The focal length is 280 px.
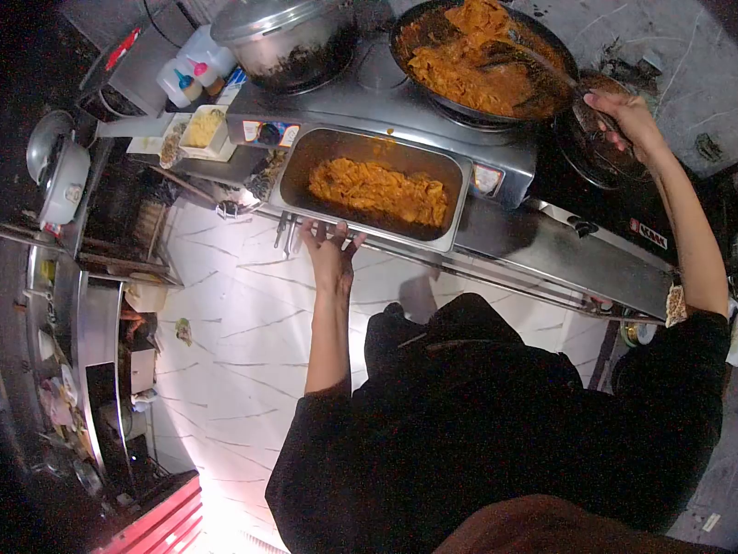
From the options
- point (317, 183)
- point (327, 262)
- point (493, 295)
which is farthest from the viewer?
point (493, 295)

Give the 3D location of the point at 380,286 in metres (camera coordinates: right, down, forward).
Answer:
(0.058, 0.050, 1.479)

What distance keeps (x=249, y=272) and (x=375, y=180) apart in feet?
4.12

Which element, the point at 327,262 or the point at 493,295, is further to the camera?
the point at 493,295

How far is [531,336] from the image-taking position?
5.030 feet

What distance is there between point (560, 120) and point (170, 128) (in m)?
1.18

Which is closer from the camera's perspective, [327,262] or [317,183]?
[327,262]

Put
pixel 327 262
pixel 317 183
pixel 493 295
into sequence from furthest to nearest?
pixel 493 295, pixel 317 183, pixel 327 262

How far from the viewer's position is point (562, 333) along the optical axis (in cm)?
135.5

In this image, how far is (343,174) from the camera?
0.54 meters

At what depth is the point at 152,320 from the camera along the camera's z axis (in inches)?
67.97

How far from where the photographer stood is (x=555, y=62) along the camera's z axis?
1.290 ft

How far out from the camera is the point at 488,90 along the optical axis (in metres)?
0.44

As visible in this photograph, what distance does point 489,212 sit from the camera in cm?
54.0

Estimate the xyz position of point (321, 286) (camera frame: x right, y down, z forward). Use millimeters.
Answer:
(-66, 13, 390)

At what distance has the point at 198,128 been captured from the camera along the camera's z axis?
636 millimetres

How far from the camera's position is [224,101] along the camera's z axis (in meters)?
0.69

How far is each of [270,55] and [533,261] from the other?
70.4cm

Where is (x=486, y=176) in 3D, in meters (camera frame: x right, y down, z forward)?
(0.219, -0.191, 0.480)

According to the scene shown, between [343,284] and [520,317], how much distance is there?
1521mm

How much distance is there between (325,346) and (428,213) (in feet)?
0.99

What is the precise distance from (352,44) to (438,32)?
20.5 centimetres
